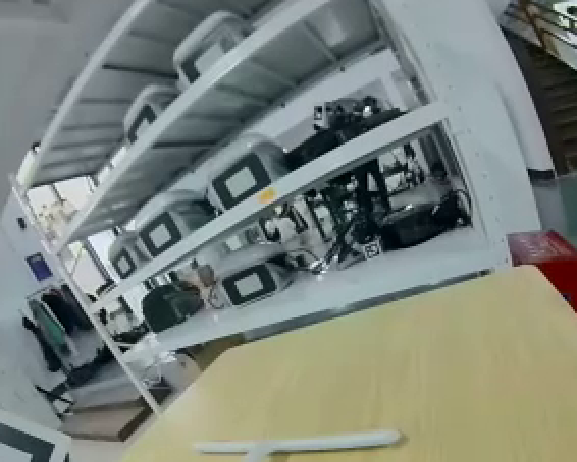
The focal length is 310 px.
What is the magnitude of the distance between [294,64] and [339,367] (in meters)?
1.221

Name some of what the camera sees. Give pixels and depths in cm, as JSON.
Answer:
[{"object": "squeegee", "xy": [298, 446], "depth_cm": 22.4}]

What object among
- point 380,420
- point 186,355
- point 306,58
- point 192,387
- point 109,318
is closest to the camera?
point 380,420

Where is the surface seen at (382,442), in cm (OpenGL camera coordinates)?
(7.9, -15.7, -19.8)

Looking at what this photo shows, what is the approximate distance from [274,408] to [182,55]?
1231 millimetres

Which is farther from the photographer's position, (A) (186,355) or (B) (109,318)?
(B) (109,318)

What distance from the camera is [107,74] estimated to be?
1233 millimetres

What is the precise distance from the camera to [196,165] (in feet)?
5.736

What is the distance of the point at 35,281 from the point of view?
385.8 cm

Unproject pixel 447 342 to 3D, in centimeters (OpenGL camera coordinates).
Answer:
(17.5, -11.0, -30.5)

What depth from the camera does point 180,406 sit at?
17.70 inches

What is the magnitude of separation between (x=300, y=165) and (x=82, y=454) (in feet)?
9.551

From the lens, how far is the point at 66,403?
10.869 feet

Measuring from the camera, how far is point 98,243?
5.398 m

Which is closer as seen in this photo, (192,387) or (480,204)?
(192,387)

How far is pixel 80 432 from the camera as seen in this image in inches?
86.03

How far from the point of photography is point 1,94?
186.7 centimetres

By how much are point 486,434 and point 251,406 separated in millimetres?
281
